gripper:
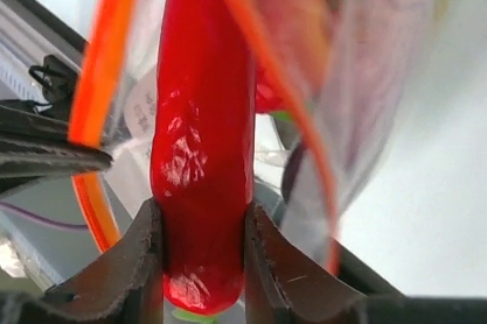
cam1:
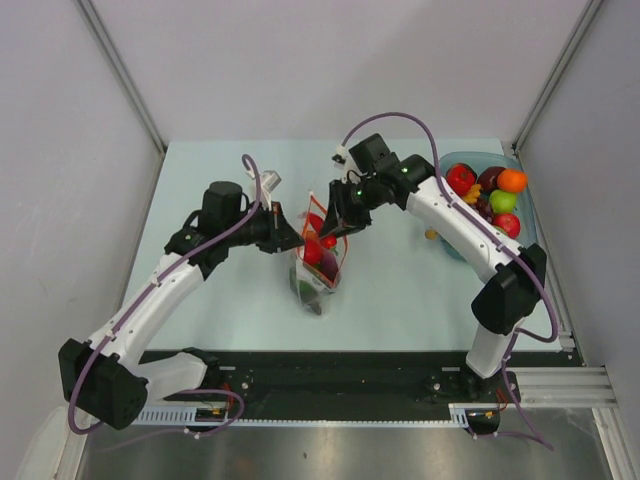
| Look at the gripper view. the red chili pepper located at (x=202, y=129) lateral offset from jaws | 0.2 cm to the left |
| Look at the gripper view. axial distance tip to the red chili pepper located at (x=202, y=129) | 0.6 cm |
